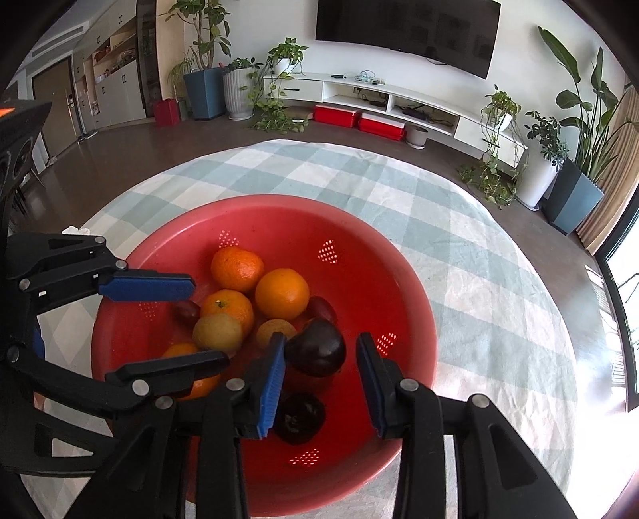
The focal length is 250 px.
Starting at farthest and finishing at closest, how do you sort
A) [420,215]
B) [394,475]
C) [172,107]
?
[172,107], [420,215], [394,475]

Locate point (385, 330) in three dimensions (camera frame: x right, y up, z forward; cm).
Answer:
(3.8, -3.1, 13.6)

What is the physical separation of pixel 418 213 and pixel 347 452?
0.25 metres

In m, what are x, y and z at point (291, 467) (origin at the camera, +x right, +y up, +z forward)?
(-0.014, -0.091, 0.090)

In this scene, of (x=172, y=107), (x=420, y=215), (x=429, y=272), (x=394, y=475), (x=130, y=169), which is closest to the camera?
(x=394, y=475)

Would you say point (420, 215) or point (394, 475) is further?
point (420, 215)

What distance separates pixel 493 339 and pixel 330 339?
15.3cm

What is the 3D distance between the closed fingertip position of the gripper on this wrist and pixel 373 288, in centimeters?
4.8

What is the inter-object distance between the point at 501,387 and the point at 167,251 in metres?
0.27

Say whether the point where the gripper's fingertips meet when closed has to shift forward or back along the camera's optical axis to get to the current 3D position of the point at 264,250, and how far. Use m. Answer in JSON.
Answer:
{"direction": "forward", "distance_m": 0.049}

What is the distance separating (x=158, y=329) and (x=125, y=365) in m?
0.08

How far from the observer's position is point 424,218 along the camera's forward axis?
0.828ft

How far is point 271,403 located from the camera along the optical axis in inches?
2.98

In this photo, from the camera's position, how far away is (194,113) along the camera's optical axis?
6.356 ft

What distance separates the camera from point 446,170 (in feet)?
5.38

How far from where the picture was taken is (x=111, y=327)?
100 millimetres

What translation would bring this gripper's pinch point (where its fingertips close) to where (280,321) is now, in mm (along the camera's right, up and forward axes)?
(-24, 10, 14)

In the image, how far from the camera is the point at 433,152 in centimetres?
183.8

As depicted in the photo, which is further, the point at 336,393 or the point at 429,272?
the point at 429,272

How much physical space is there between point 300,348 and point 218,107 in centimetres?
282.1

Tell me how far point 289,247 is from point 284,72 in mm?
2319

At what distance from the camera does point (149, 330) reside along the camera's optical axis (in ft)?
0.42

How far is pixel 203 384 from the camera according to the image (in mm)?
112

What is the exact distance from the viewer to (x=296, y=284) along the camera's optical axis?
155 mm

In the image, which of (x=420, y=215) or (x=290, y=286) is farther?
(x=420, y=215)

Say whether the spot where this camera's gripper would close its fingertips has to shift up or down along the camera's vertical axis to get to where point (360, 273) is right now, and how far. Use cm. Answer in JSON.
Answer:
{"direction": "up", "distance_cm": 3.9}

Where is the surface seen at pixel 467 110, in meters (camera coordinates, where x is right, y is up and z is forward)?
(1.379, 1.558, 1.581)
